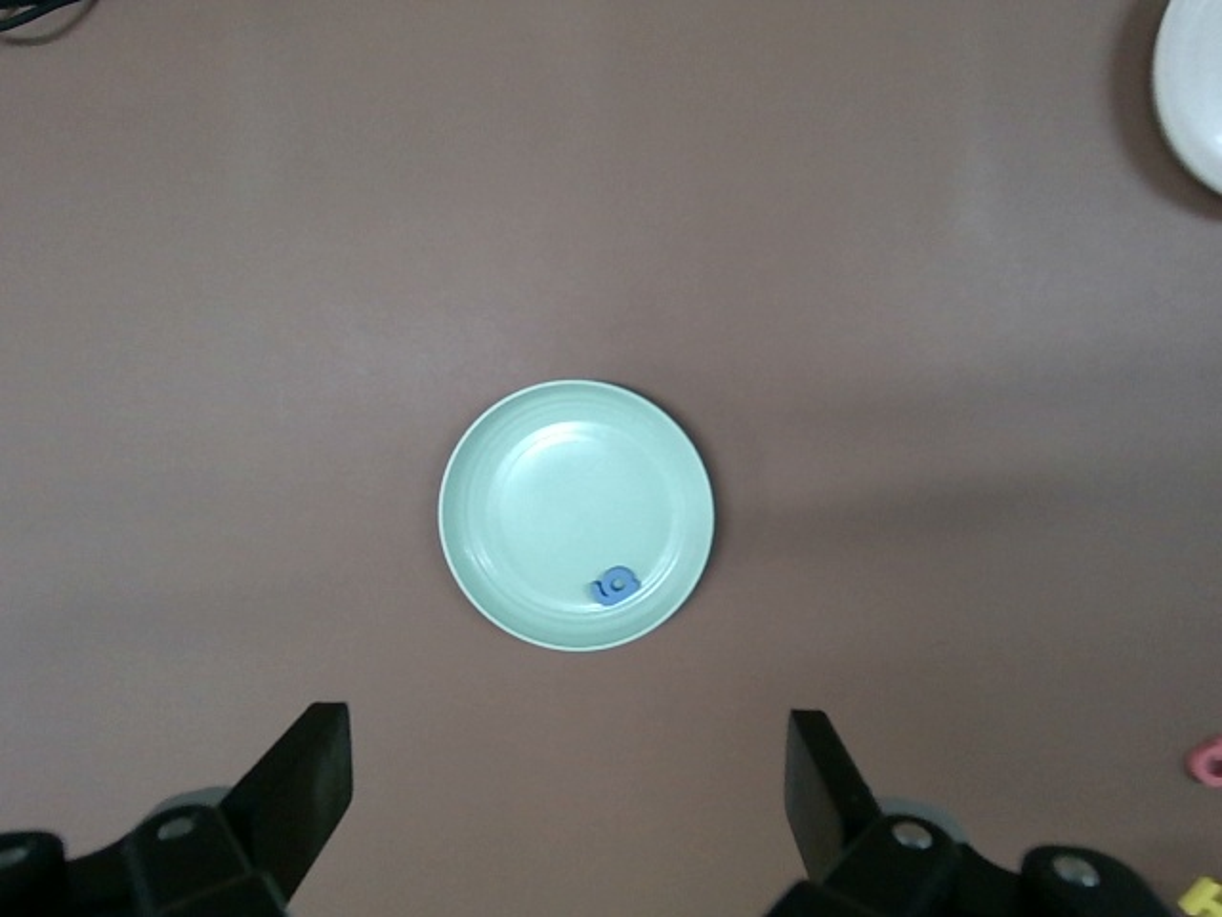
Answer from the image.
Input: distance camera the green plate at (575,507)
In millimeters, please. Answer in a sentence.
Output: The z-distance from the camera to the green plate at (575,507) is 556 millimeters.
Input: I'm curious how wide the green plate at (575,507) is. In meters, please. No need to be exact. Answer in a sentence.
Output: The estimated width of the green plate at (575,507) is 0.20 meters.
